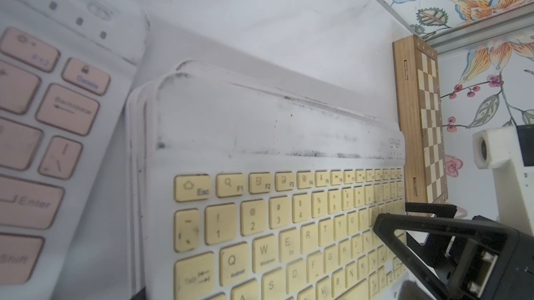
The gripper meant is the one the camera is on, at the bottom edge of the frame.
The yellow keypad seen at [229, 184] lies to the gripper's left.
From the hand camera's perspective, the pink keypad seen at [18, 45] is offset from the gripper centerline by 0.084 m up.
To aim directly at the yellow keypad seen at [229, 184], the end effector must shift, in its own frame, up.
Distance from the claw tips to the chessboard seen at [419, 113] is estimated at 0.324 m.
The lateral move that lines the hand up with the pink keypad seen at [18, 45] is 0.092 m left.
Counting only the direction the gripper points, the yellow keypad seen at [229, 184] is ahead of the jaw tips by 0.023 m.
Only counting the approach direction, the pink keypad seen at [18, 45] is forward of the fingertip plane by 0.028 m.
